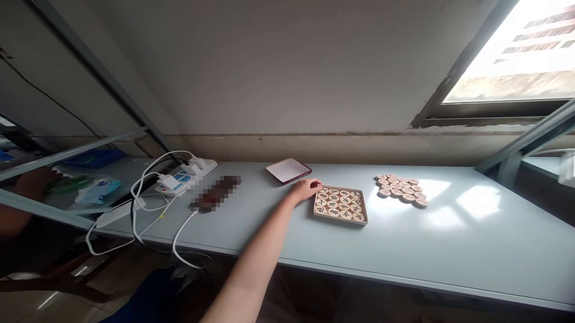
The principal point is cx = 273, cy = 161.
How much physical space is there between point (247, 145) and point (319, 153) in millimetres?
311

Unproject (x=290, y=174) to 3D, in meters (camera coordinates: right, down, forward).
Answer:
(0.057, 0.058, 0.474)

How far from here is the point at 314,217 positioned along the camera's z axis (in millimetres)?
345

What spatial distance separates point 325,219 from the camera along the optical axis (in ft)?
1.114

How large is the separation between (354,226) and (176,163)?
0.749 metres

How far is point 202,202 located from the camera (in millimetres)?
440

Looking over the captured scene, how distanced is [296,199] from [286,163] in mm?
213

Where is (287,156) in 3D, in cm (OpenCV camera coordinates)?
(6.0, -3.0, 62.7)

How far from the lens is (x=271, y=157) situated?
2.091 feet

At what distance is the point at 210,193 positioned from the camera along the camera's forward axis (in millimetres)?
452

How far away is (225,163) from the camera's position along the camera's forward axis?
600 mm

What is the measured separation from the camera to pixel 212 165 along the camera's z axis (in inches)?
22.79

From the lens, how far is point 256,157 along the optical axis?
65.1cm

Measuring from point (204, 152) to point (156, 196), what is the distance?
0.307 meters

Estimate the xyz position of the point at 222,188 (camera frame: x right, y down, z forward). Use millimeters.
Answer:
(-172, 121, 472)

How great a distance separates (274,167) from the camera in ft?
1.692

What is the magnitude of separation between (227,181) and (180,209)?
6.50 inches

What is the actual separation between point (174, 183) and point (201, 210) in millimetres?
149
